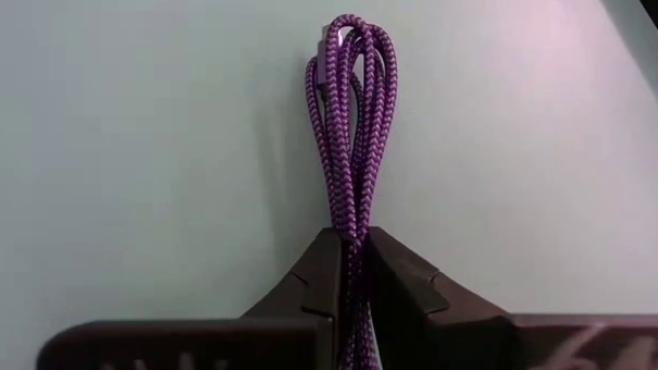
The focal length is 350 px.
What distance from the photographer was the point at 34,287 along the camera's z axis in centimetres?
9.0

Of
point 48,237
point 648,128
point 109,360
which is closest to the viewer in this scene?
point 109,360

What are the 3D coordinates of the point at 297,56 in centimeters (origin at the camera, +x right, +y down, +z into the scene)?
(-1.1, -4.4, 12.2)

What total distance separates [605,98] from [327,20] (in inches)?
4.42

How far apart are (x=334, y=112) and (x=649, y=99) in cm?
13.2

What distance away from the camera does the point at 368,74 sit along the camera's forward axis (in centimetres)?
11.3

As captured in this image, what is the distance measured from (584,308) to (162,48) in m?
0.159

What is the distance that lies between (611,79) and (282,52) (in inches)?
5.17

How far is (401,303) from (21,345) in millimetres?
95

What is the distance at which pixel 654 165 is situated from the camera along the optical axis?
5.18 inches

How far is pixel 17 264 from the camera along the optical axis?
0.091 m

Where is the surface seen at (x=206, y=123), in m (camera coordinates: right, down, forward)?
(-0.038, -0.019, 0.109)

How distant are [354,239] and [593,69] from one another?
0.409 ft

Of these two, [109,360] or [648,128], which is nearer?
[109,360]

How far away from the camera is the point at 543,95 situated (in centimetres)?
13.5

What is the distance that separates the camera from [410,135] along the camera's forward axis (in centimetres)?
12.0

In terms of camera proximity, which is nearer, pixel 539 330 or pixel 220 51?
pixel 539 330

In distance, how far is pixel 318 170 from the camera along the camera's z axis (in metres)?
0.113

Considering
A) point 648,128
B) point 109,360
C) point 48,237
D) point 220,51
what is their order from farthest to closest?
point 648,128 → point 220,51 → point 48,237 → point 109,360

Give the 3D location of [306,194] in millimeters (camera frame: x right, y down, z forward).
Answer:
(-7, 3, 109)

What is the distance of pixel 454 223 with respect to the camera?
0.113m

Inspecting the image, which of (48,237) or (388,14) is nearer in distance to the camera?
(48,237)

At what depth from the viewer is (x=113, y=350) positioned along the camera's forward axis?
0.035 meters
